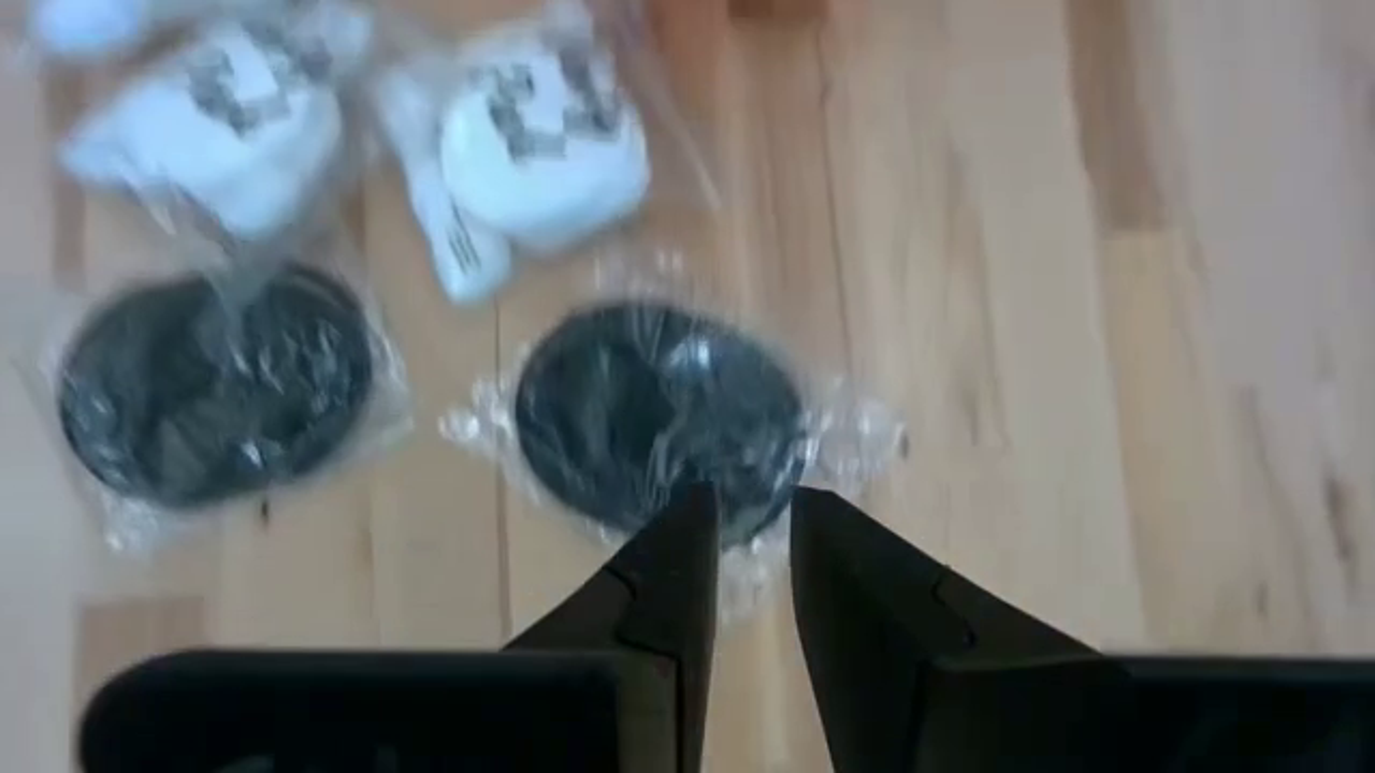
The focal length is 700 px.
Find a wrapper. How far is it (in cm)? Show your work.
Pixel: (652, 404)
Edges: (604, 540), (738, 325)
Size in pixels = √((738 − 604)² + (540 − 325)²) = 253 px
Actual size ≈ 8.6 cm
Depth = focal length × actual size / size in pixels = 700 × 8.6 / 253 = 23.8 cm
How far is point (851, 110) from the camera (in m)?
0.26
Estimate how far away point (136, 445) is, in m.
0.21
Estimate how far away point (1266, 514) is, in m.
0.25
